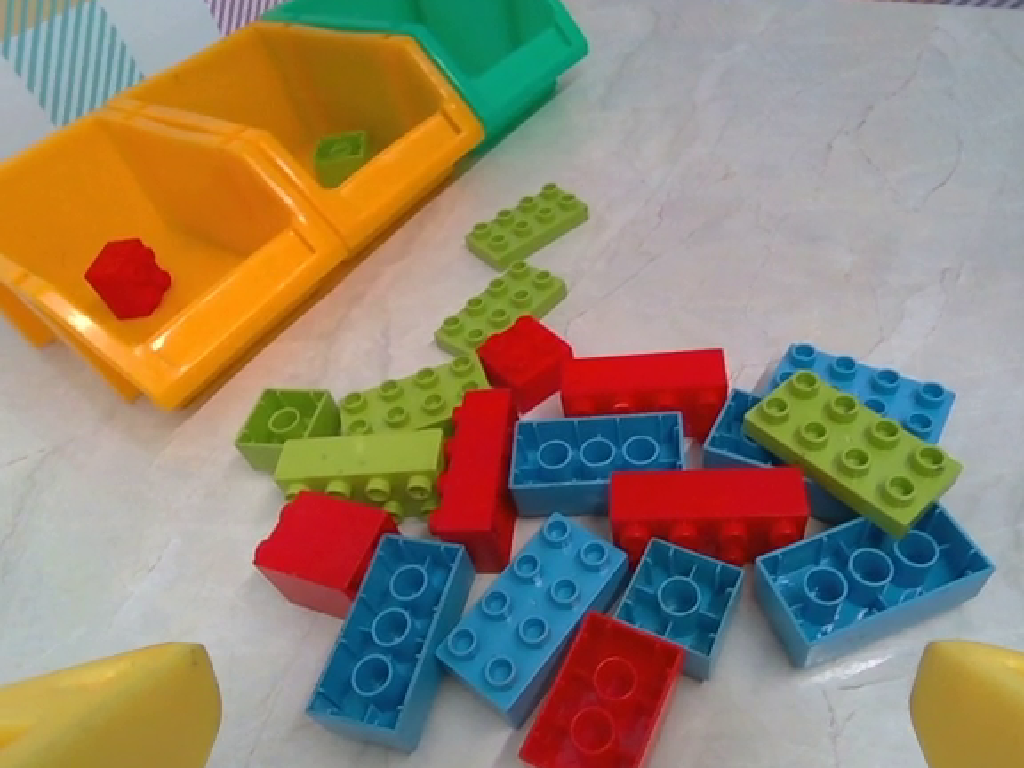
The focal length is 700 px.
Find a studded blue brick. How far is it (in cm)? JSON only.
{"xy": [507, 644], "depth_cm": 21.9}
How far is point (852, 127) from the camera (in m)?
0.416
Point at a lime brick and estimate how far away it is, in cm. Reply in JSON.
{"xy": [879, 468], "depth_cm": 22.3}
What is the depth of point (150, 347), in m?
0.302
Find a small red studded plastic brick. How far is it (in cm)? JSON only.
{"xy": [591, 742], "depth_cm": 19.4}
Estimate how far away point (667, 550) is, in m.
0.224
